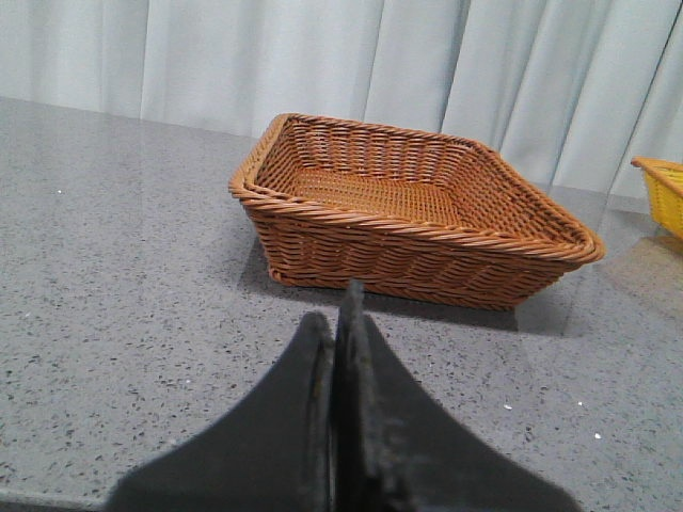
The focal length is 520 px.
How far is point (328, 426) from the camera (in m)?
0.088
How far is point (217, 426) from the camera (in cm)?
7.2
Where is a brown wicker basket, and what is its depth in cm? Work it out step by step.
Pixel: (406, 257)
Edge pixels: (230, 191), (599, 237)
Apparent size = √((599 - 230)² + (237 - 191)²) = 372 px
Real size ≈ 24.0 cm
Distance = focal length × real size / apparent size = 520 × 24.0 / 372 = 33.5 cm
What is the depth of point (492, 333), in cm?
33.9
